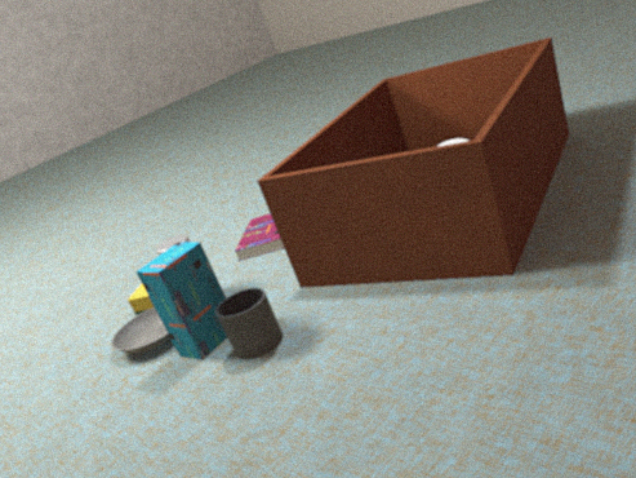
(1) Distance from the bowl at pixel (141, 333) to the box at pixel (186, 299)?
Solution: Around 24.5cm, point to point.
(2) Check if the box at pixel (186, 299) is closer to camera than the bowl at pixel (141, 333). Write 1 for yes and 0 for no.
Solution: 1
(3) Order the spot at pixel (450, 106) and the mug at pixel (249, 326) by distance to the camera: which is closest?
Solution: The mug at pixel (249, 326).
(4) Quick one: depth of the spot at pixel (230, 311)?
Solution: Roughly 104.9cm.
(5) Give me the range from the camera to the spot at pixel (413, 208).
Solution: The spot at pixel (413, 208) sits about 98.6cm away.
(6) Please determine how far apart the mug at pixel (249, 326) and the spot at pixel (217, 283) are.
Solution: About 13.5cm, straight-line.
